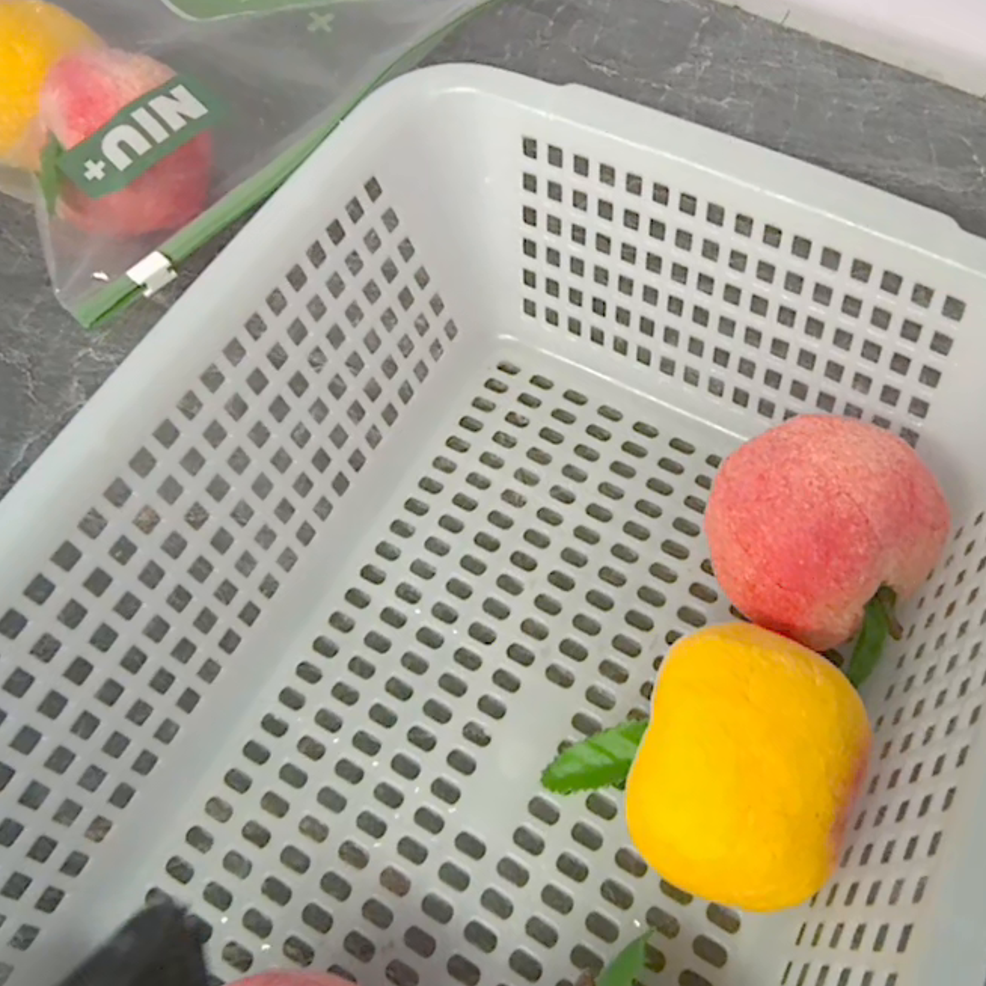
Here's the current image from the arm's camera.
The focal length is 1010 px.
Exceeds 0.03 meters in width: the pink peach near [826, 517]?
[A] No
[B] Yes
[B]
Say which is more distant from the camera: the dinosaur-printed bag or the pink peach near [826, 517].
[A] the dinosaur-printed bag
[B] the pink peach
[A]
